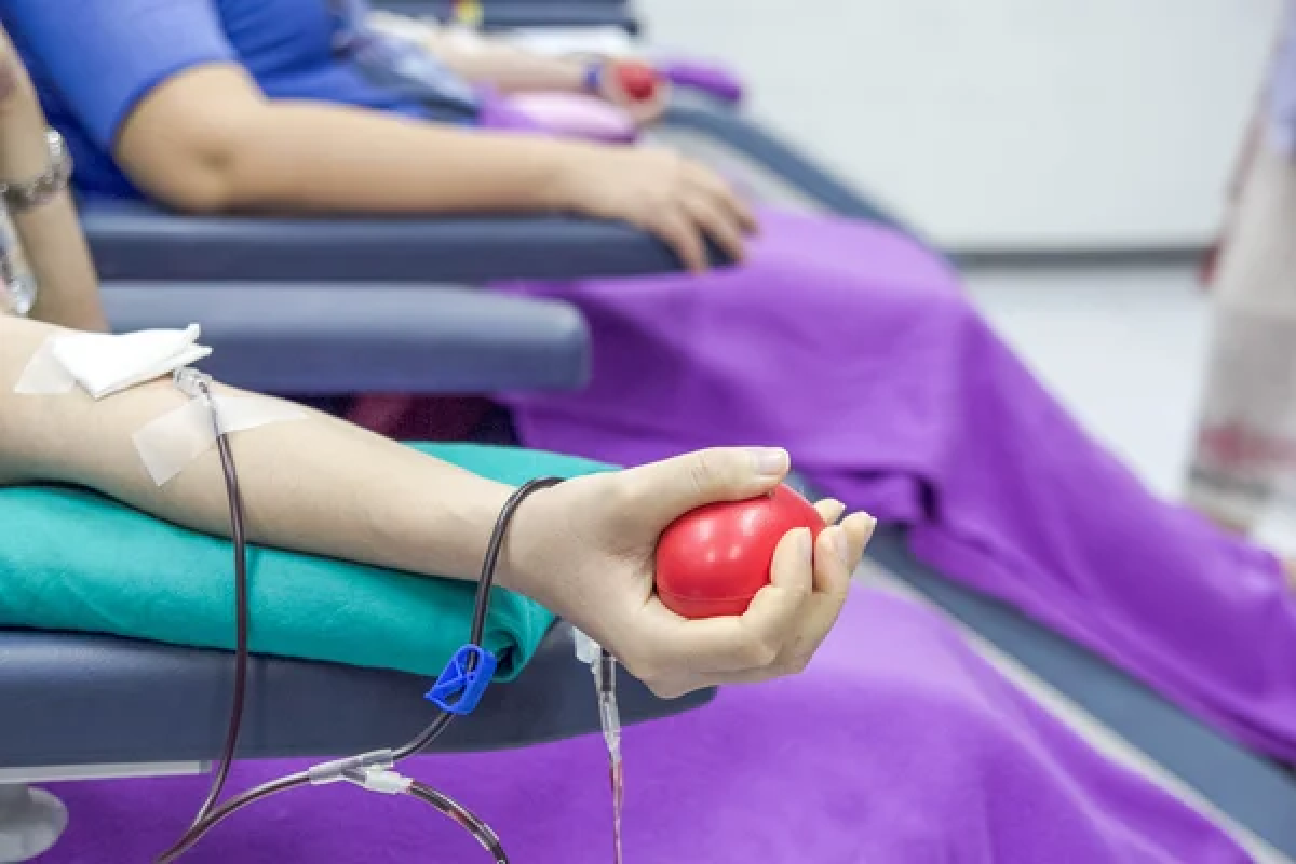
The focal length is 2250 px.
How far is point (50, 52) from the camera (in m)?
1.208
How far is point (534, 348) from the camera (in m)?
1.115
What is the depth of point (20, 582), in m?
0.867
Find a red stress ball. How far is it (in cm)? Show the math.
Pixel: (726, 551)
Endpoints: (659, 597), (804, 500)
Size in the image = √((804 − 659)² + (597 − 500)²) = 174 px
Actual size ≈ 6.3 cm
Distance from the camera = focal length × actual size / size in the image = 2250 × 6.3 / 174 = 81.5 cm
